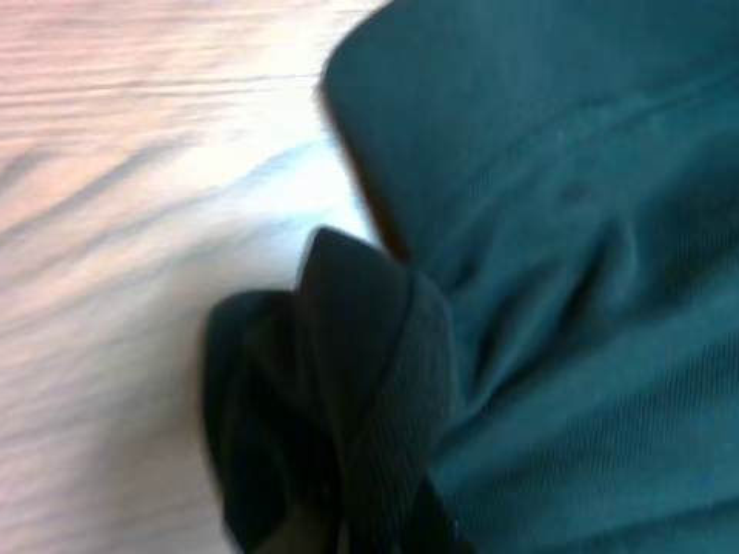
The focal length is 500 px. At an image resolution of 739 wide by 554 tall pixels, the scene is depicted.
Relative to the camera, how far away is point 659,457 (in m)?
0.139

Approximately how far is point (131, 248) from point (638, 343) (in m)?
0.146

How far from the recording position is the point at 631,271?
147mm

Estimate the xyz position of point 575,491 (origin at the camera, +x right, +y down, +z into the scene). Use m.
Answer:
(0.056, 0.058, 0.135)

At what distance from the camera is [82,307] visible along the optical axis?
0.451ft

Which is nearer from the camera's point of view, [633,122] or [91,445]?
[91,445]

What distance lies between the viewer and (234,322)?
0.136 metres

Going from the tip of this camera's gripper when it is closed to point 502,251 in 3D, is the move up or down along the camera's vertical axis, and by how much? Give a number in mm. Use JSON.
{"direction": "up", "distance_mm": 41}

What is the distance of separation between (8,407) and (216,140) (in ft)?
0.302

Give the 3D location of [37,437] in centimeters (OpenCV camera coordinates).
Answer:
(-8.9, 4.3, 13.3)

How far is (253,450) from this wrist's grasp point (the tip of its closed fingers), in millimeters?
40

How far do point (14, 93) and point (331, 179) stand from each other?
9.3 cm

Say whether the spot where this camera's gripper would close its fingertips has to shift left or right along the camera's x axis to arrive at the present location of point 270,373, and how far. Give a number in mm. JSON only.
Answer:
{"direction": "left", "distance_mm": 24}

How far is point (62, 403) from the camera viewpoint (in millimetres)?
135

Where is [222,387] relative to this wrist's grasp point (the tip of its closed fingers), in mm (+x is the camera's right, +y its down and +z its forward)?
(-38, -5, 35)

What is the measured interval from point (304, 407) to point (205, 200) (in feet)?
0.215

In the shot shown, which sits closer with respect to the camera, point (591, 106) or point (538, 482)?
point (538, 482)

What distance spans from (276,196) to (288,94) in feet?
0.102

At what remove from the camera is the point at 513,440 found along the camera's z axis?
13.5 centimetres

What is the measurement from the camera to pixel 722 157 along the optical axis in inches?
6.21

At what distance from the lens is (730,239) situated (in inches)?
5.86

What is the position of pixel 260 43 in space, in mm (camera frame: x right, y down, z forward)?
(-32, -70, 149)

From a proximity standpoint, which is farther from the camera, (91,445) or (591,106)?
(591,106)

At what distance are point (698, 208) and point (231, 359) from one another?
0.477 ft

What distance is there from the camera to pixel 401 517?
6.2cm
